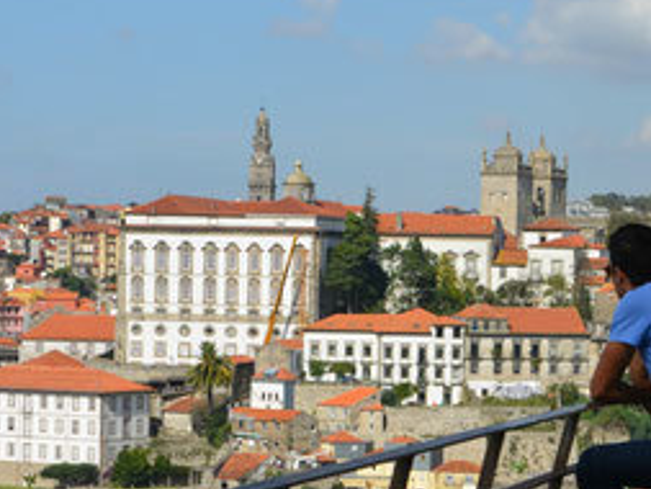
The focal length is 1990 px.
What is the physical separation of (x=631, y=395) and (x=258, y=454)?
2784 inches

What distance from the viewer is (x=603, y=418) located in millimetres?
68652

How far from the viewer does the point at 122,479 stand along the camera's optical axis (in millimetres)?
77610

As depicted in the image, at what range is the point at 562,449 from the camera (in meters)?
5.44

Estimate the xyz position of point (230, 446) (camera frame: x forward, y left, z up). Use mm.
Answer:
(79118, 3767, -8013)

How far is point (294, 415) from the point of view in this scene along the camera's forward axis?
78946 millimetres

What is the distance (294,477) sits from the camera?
3.57 metres

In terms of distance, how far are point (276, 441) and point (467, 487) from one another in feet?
76.3

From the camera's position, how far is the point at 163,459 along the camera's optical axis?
3131 inches

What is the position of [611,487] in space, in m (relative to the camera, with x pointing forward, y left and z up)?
(5.08, -0.74, -0.63)

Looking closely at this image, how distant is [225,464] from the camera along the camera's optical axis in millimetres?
74458

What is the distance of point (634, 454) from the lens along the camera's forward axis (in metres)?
4.98

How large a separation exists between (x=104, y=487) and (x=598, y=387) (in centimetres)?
7288

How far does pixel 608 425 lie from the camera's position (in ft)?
236

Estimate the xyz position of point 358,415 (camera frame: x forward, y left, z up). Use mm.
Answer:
(79283, -1325, -6829)
